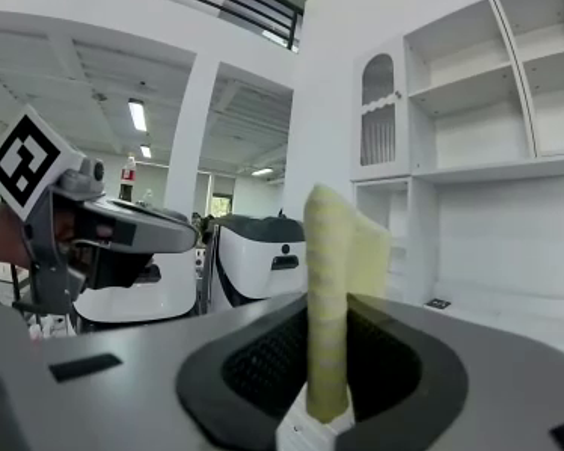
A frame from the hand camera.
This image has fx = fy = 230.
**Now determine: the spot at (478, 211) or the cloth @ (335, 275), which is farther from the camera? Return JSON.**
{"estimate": "spot at (478, 211)"}

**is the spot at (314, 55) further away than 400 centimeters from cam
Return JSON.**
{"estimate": false}

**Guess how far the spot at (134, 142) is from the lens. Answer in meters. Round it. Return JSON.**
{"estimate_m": 3.83}

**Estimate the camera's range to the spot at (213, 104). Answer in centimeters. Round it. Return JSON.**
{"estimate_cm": 281}

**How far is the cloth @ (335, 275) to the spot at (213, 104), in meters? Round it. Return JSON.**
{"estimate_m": 3.31}

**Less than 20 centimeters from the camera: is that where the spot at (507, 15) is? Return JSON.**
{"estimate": false}

